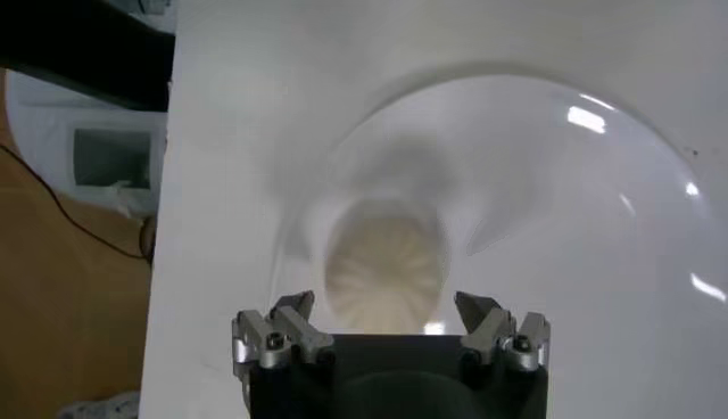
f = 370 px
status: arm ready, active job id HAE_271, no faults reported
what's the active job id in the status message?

it's HAE_271

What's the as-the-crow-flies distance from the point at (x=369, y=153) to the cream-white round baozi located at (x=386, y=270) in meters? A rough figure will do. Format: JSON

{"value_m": 0.08}

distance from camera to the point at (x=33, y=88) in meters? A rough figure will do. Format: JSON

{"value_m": 0.80}

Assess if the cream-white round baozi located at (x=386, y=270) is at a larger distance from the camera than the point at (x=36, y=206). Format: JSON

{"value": false}

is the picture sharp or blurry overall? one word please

blurry

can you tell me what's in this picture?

a gripper is positioned by a round, cream-coloured bun-like item with a pleated look on a white plate, all on a white table.

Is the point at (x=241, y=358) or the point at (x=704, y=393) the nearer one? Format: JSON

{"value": "point at (x=241, y=358)"}

